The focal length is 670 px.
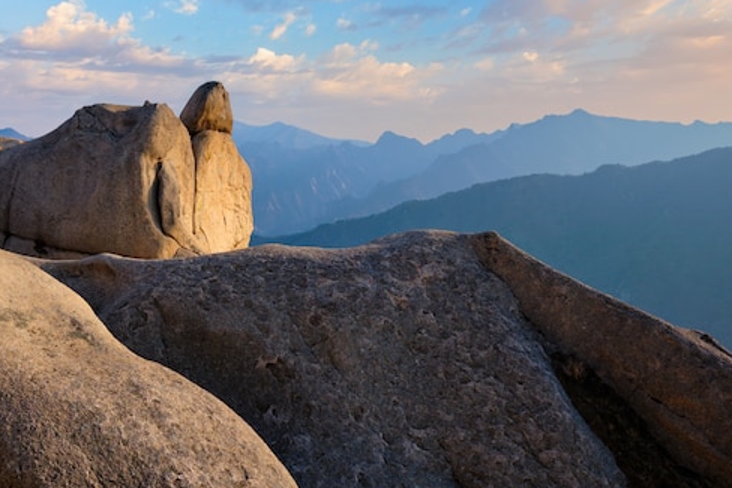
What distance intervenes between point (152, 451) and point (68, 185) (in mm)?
20243

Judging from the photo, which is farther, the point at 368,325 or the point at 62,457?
the point at 368,325

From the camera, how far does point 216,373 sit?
7.59 m

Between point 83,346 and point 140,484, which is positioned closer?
point 140,484

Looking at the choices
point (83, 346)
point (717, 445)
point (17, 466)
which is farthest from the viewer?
point (717, 445)

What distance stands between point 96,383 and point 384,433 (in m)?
3.08

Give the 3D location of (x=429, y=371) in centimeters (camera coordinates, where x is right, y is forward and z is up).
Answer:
(74, 781, -148)

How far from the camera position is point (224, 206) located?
28752mm

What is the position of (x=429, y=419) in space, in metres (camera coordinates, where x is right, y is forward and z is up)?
(0.70, 7.38, -1.92)

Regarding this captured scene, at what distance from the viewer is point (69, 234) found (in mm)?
22794

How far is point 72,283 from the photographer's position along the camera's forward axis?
8958 millimetres

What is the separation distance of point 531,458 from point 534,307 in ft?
7.96

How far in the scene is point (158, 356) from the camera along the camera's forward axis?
300 inches

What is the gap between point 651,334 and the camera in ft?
27.6

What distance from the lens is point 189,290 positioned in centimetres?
817

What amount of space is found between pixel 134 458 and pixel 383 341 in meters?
3.60

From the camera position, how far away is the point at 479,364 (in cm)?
795

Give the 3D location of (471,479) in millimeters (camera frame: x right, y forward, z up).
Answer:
(1099, 6998, -2442)

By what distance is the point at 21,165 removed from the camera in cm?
2368

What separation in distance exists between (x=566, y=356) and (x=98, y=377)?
5.64 metres

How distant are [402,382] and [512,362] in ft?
4.56

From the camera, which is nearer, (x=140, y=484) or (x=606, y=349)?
(x=140, y=484)

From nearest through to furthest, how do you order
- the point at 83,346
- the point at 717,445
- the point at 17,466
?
the point at 17,466 → the point at 83,346 → the point at 717,445
